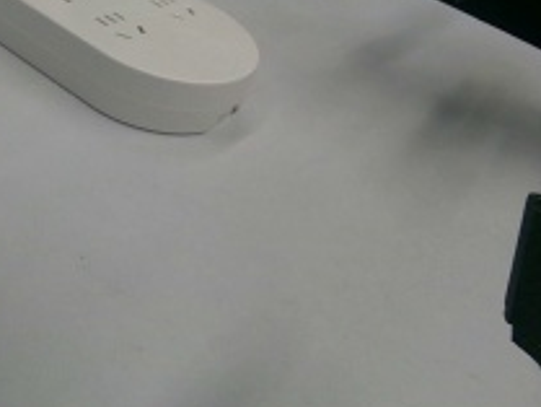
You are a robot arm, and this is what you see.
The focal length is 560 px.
The z-distance from the camera to the point at (405, 84) is 405 mm.
From the viewpoint of this photo, the point at (474, 255) is 287 mm away.
Looking at the point at (205, 117) and the point at (50, 265), what sits nearer the lens is the point at (50, 265).
